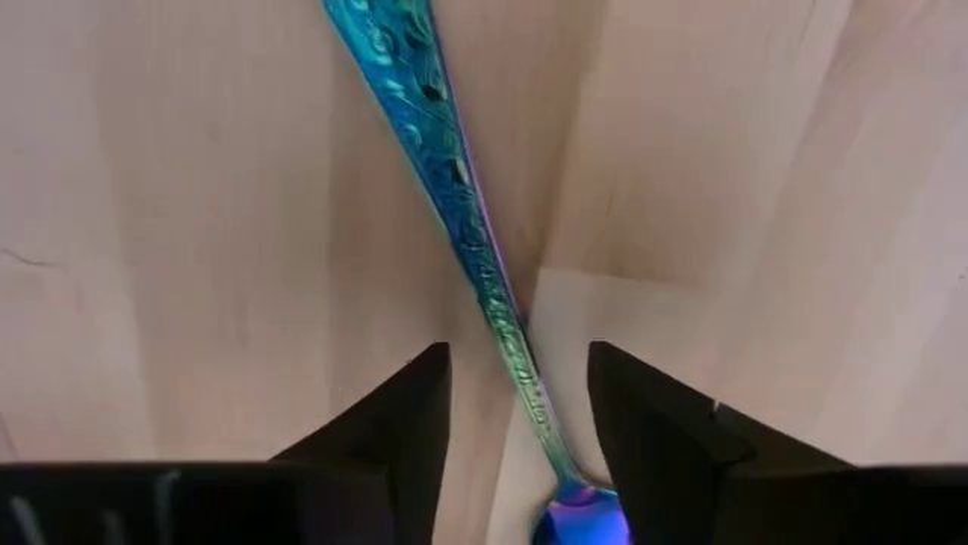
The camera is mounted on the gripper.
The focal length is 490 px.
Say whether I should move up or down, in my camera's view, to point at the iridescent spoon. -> Up.
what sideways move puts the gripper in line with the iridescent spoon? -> 26mm left.
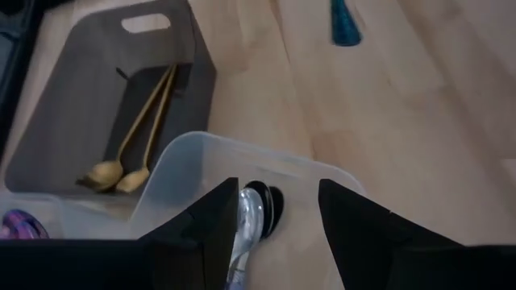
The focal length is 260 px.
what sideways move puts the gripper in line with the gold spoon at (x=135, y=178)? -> 137mm left.
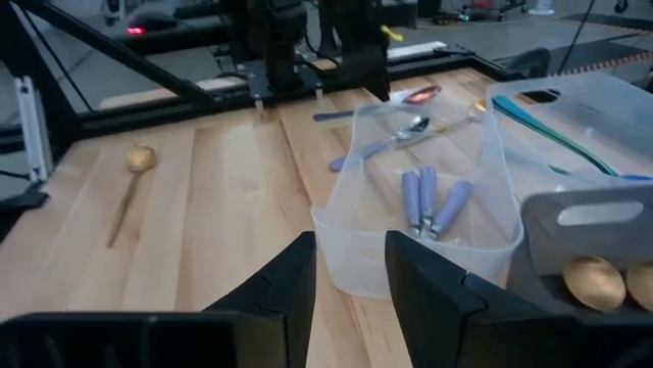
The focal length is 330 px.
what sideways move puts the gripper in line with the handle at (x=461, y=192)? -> 132mm right.
